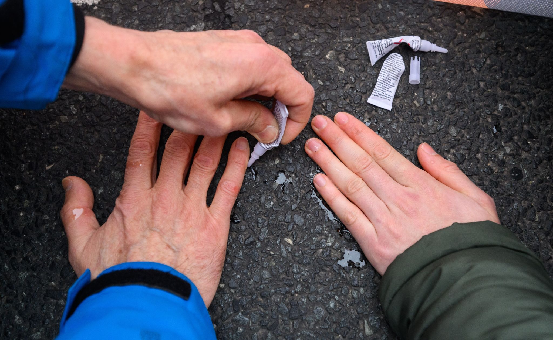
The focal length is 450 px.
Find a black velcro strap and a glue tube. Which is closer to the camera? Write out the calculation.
Black velcro strap: at (133, 280), depth ≈ 32.2 cm
Glue tube: at (394, 42), depth ≈ 41.1 cm
Depths: 32.2 < 41.1
Closer to the camera: black velcro strap
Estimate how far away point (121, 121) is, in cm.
40.7
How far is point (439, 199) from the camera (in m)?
0.371
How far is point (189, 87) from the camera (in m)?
0.286
